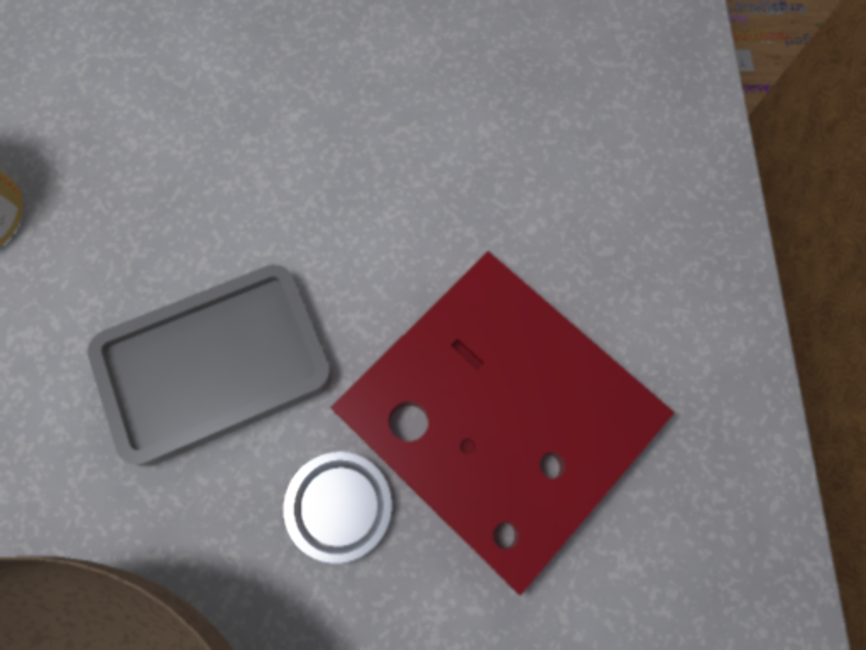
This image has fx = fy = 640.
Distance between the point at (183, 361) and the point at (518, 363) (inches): 8
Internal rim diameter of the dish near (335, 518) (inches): 2
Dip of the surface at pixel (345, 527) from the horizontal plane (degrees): 0
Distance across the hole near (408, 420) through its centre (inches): 1
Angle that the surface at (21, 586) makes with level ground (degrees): 61
